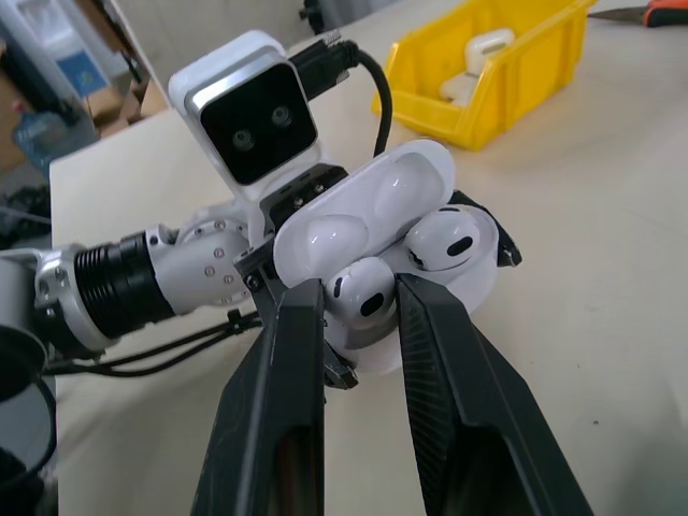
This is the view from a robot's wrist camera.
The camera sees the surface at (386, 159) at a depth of 109 mm.
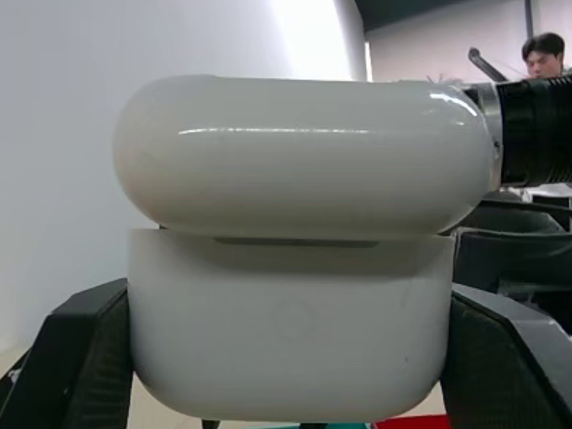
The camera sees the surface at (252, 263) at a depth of 84 mm.
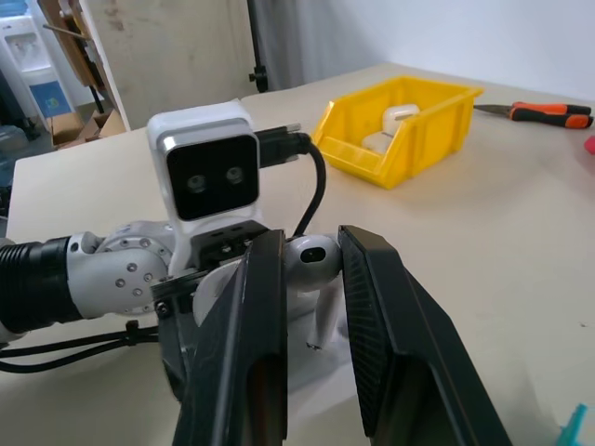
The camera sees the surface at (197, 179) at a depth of 164 mm.
